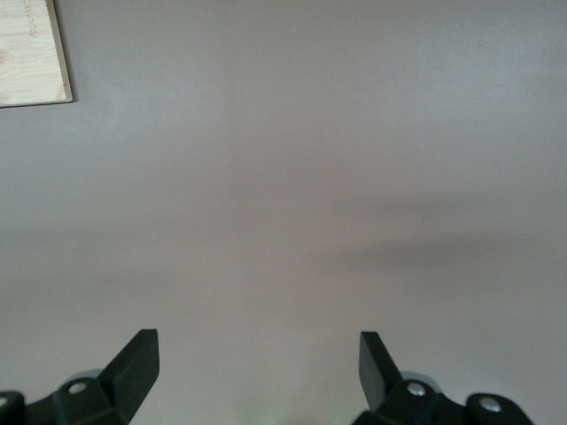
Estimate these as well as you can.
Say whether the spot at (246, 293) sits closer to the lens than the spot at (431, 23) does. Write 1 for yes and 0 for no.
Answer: 0
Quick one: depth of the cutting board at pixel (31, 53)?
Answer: 48.2 cm
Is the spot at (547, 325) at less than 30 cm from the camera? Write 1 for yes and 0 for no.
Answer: 0
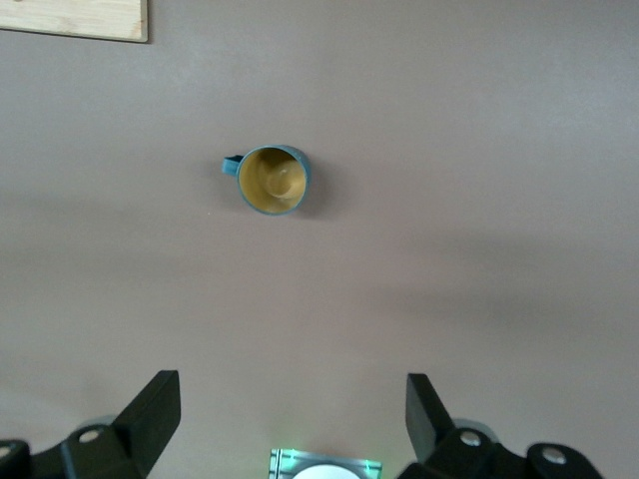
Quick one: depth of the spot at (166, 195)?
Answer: 55.7 cm
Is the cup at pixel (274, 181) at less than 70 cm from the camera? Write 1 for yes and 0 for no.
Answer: 1
